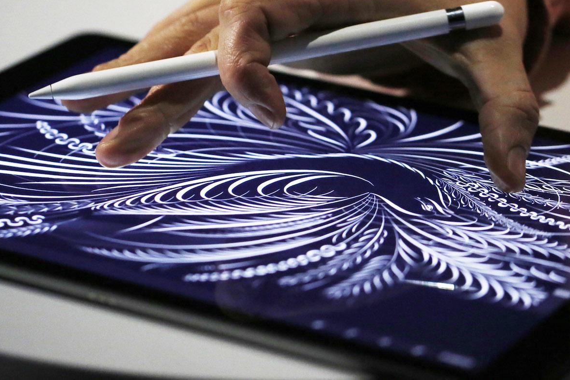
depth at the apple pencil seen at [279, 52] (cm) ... 55.3
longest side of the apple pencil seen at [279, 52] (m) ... 0.170
